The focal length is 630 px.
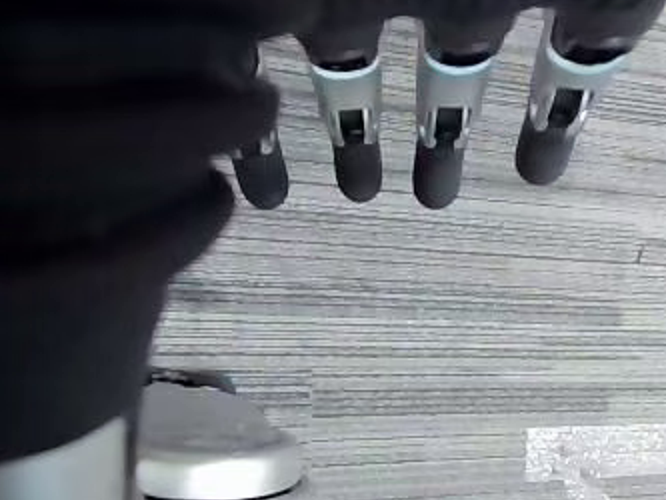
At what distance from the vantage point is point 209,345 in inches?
22.81

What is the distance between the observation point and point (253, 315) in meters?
0.596

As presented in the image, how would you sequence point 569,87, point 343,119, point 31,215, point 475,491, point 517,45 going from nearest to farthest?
point 31,215
point 569,87
point 343,119
point 475,491
point 517,45

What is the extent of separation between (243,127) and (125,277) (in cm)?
3.1

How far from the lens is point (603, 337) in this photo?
69.5cm

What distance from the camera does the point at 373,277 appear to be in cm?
63.7

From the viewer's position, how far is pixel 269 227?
618 millimetres

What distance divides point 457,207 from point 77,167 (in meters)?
0.619

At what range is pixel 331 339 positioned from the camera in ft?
2.005

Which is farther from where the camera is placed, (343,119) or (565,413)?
(565,413)

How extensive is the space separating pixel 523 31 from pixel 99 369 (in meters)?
0.741

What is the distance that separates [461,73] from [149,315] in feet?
0.315

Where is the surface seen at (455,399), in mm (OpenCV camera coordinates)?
(124, 152, 633)

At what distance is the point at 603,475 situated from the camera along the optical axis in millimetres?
659

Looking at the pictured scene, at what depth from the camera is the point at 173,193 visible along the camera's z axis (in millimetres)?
90

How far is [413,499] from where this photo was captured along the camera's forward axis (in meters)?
0.598

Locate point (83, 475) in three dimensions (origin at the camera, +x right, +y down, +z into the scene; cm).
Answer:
(-4.4, 4.0, 11.1)

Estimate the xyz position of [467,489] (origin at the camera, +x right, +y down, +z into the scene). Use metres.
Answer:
(0.133, 0.238, 0.614)

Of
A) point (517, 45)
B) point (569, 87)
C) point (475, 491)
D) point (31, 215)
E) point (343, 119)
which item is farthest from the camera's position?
point (517, 45)

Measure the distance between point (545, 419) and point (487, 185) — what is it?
258 millimetres

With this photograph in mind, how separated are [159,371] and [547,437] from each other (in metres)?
0.401

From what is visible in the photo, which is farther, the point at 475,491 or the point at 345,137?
the point at 475,491
